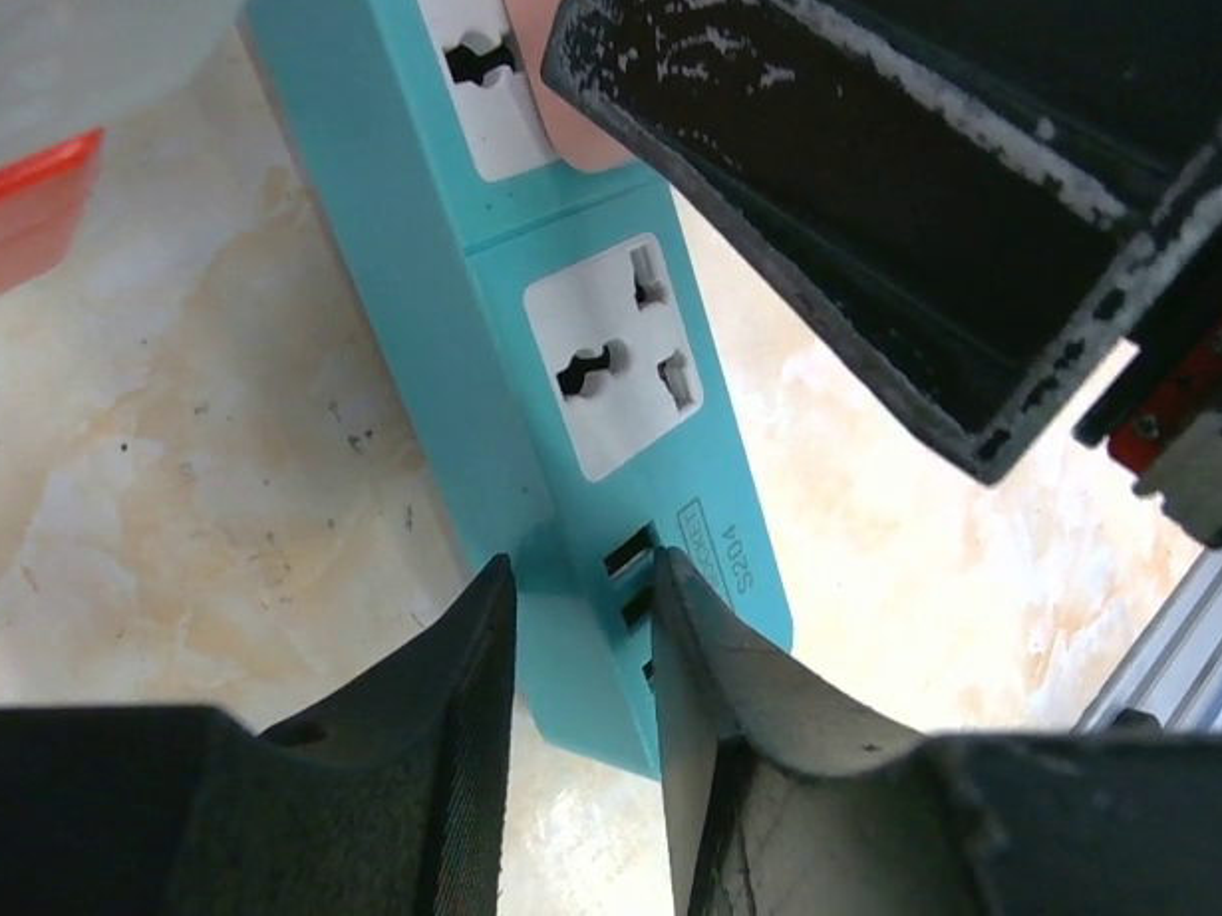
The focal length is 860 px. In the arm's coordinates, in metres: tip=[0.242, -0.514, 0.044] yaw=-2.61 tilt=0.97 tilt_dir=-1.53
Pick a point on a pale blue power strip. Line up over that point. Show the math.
Pale blue power strip: pixel (450, 239)
Spot straight below the gripper: (590, 550)
Offset right in the image ≈ -0.028 m
Offset up in the image ≈ 0.050 m
Image right, in the arm's axes = (cos(yaw), sin(yaw)) = (cos(-2.61), sin(-2.61)) = (-0.862, -0.507)
Image up, in the arm's axes = (-sin(yaw), cos(yaw)) = (0.507, -0.862)
Move = offset right × image right + offset up × image up = -0.028 × (-0.862, -0.507) + 0.050 × (0.507, -0.862) = (0.049, -0.029) m
New position = tip + move = (0.242, -0.514) + (0.049, -0.029) = (0.291, -0.543) m
Distance to move = √(0.049² + (-0.029)²) = 0.057 m
Lined up before the move (within 0.02 m)? 0.057 ≥ 0.02, so no
